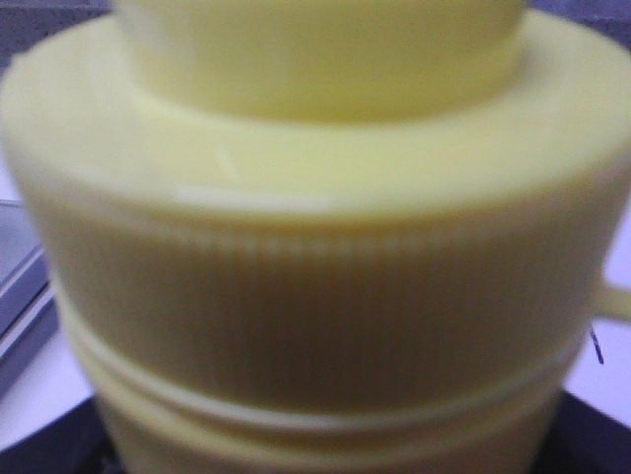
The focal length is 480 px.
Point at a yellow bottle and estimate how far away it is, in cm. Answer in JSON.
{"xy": [325, 217], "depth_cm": 6.6}
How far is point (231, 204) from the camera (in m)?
0.07
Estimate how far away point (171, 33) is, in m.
0.14
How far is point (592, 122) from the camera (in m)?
0.11
